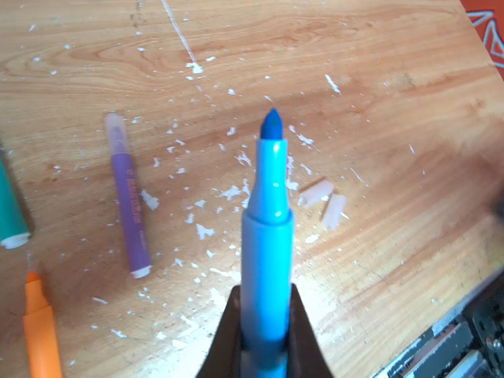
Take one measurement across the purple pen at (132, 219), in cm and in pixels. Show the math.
True size ≈ 13.7 cm
Edges: (114, 113), (142, 277)
Apparent size = √((142 − 114)² + (277 − 113)²) = 166 px
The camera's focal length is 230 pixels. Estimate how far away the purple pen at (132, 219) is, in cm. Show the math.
Depth = focal length × true size ÷ apparent size = 230 × 13.7 ÷ 166 = 19.0 cm
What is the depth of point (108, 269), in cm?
18.7
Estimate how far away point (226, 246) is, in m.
0.218
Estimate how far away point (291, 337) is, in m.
0.063
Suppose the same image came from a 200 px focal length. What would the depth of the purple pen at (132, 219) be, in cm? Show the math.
Depth = focal length × true size ÷ apparent size = 200 × 13.7 ÷ 166 = 16.5 cm
